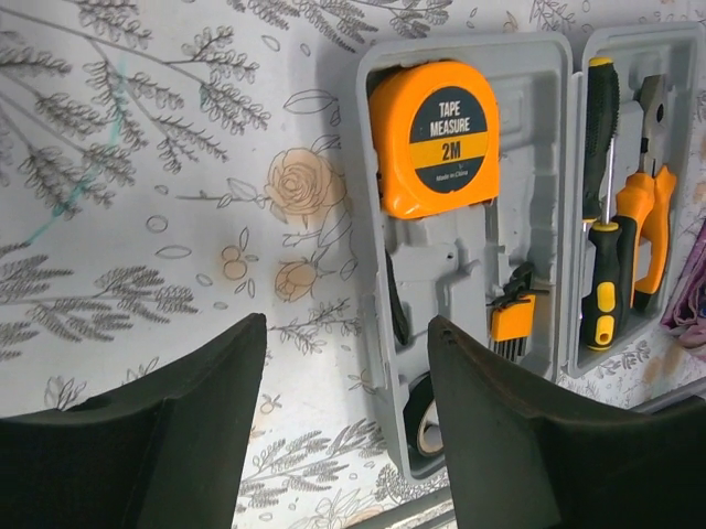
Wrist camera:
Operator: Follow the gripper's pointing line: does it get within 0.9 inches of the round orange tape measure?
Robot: No
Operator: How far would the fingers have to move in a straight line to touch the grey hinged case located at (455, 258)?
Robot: 3.1 inches
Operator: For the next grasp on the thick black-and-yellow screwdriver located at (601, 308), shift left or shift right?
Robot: Right
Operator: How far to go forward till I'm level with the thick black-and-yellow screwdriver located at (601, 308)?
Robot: 2.8 inches
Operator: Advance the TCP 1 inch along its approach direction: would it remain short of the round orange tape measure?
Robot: Yes
